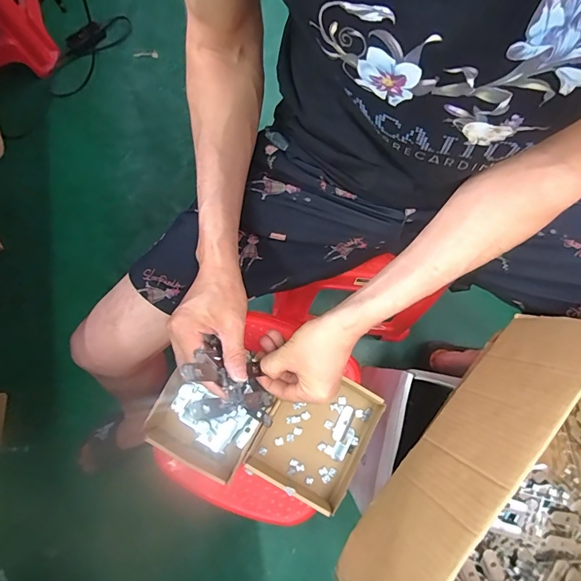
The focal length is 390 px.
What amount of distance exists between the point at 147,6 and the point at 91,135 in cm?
47.0

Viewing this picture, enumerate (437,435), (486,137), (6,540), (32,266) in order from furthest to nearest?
1. (32,266)
2. (6,540)
3. (437,435)
4. (486,137)

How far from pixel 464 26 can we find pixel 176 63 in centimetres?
121.2

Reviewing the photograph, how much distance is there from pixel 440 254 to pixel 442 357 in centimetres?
66.8

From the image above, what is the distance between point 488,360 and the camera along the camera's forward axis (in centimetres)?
52.9

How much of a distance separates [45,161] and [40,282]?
14.84 inches

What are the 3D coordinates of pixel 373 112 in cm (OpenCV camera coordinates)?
(7.2, -15.4, 33.7)

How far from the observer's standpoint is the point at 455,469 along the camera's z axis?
439 mm

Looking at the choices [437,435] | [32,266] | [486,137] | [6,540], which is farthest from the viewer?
[32,266]

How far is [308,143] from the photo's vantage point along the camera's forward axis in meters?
0.471

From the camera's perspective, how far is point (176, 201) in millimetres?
1126

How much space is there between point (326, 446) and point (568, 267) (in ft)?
1.305

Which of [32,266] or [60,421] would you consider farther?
[32,266]

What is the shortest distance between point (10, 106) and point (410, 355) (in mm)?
1357

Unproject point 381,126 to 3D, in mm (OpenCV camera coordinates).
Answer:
(82, -147, 351)

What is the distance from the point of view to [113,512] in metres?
1.015

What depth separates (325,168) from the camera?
46.8cm

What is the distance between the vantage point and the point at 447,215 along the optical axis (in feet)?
1.284

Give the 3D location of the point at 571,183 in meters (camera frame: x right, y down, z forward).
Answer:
(0.236, -0.090, 0.329)

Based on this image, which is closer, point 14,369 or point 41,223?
point 14,369

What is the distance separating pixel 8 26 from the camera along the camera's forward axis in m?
1.122

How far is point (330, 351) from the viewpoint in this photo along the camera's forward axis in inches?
16.39

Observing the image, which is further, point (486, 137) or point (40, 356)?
point (40, 356)
